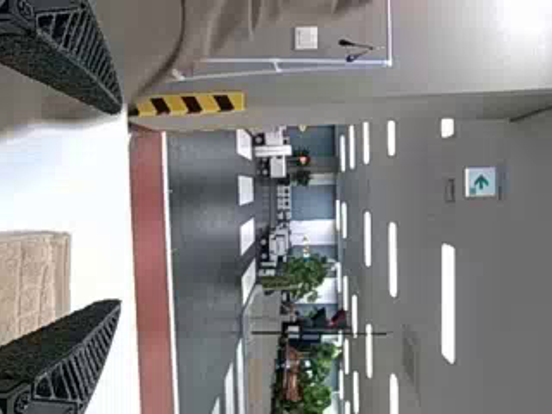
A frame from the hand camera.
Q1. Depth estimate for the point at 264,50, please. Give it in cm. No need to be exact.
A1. 208 cm, roughly.

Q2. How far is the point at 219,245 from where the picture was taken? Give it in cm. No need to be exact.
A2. Close to 512 cm.

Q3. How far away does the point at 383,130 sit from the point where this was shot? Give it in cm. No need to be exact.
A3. I'd say 693 cm.

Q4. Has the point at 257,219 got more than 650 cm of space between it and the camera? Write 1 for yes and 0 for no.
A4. 1

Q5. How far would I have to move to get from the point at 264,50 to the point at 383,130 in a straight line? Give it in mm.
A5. Just about 5293 mm.

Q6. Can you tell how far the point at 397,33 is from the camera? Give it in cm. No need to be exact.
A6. Estimated at 202 cm.

